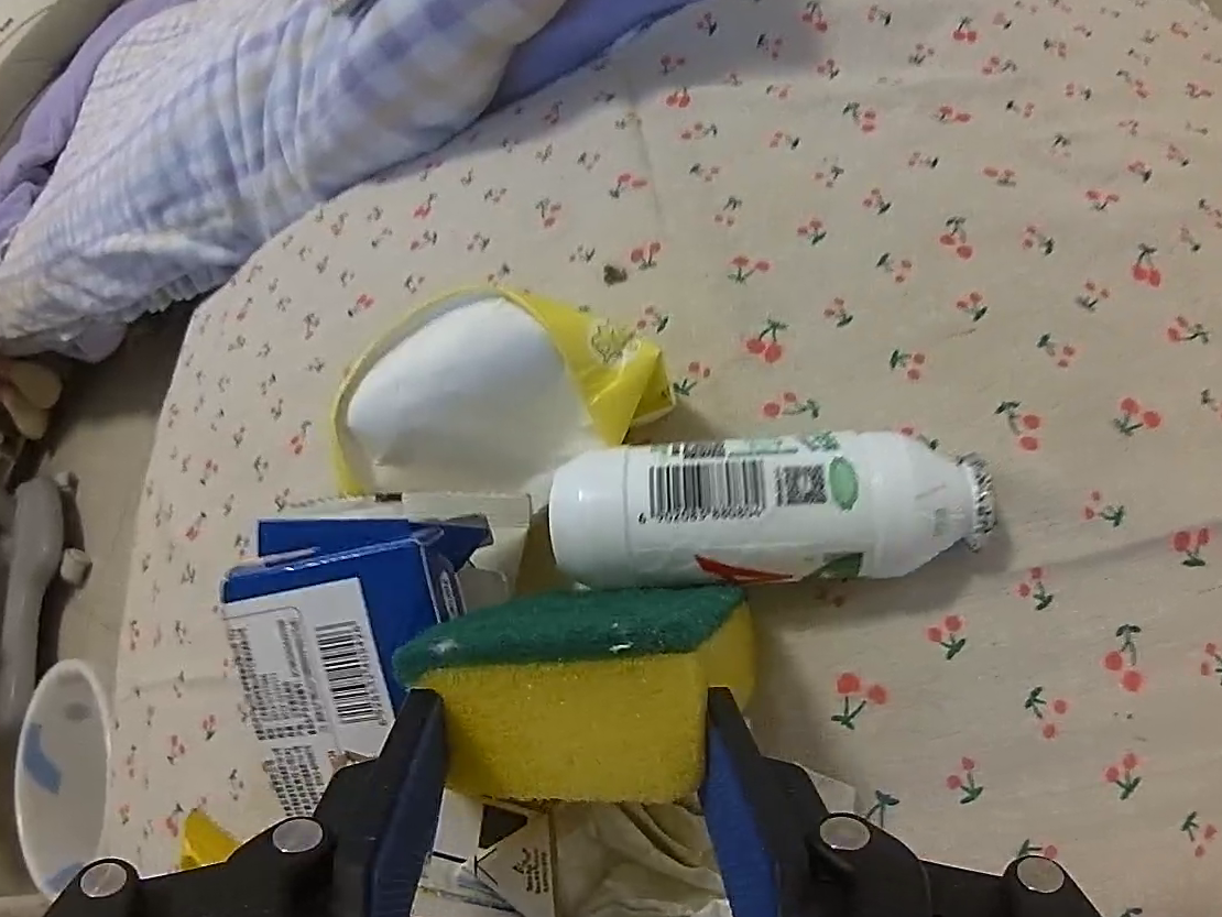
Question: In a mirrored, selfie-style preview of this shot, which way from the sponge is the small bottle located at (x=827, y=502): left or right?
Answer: left

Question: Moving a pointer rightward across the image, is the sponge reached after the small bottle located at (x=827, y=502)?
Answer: no

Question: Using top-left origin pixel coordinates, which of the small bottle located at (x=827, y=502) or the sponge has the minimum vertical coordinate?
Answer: the small bottle

